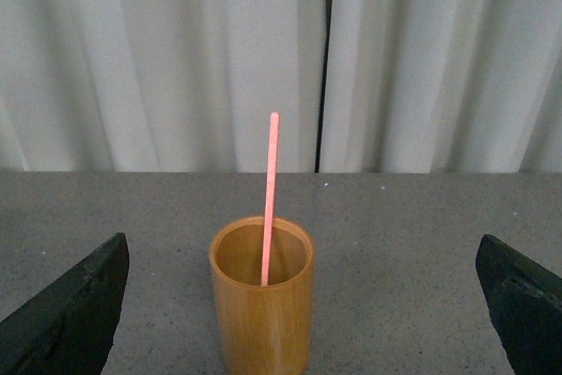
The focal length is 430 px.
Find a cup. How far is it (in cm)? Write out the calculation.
Pixel: (264, 321)
Opposite edges: (216, 303), (311, 303)
Apparent span = 311 − 216 = 95 px
Actual span ≈ 7.2 cm
Distance from the camera = focal length × actual span / apparent span = 430 × 7.2 / 95 = 32.6 cm
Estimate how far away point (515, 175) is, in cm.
63.3
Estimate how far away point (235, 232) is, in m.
0.35
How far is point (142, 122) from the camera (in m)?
0.61
